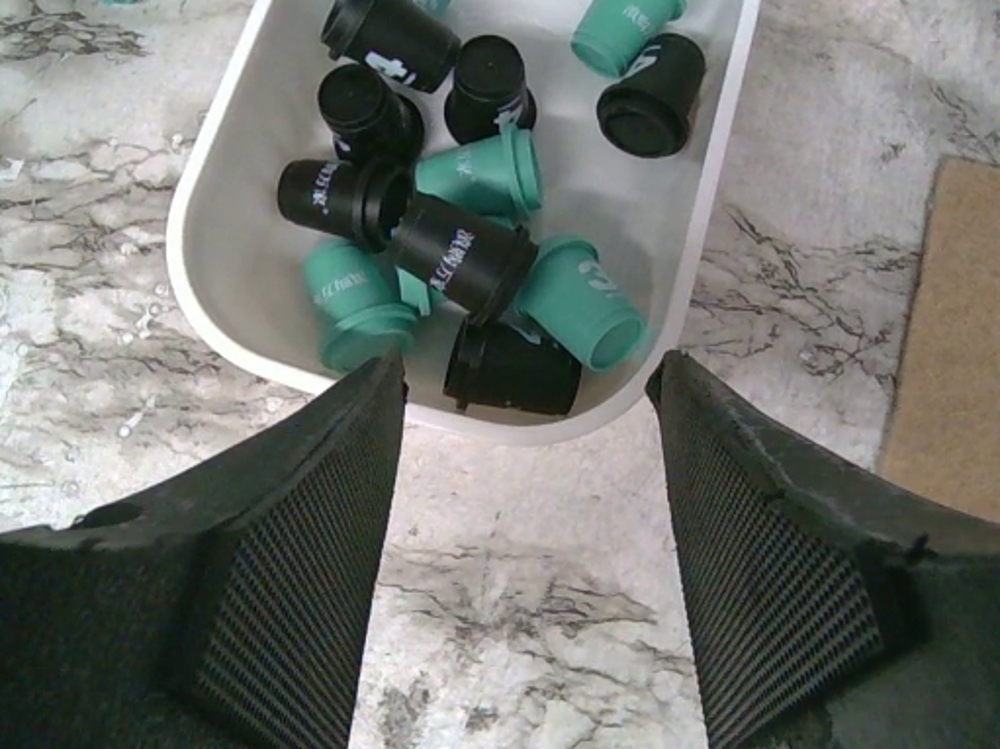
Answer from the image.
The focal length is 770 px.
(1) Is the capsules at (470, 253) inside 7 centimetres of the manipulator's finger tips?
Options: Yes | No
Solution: No
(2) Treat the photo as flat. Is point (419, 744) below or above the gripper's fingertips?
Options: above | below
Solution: below
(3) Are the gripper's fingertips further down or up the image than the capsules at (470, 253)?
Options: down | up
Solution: down
